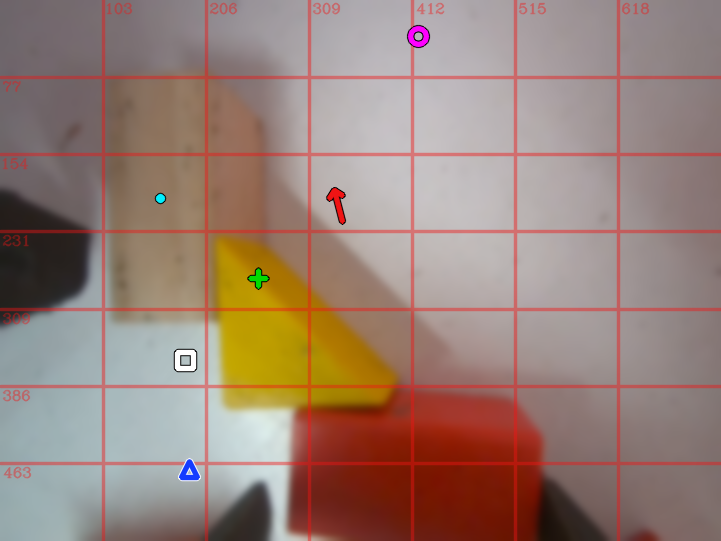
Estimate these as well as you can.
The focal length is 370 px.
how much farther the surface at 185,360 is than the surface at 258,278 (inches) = 1.1
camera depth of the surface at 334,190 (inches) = 4.6
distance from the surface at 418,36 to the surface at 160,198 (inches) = 3.3
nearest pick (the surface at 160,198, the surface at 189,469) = surface at 160,198
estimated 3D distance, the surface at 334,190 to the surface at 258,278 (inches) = 1.4
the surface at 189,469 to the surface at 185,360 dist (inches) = 1.3
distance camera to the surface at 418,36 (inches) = 4.5
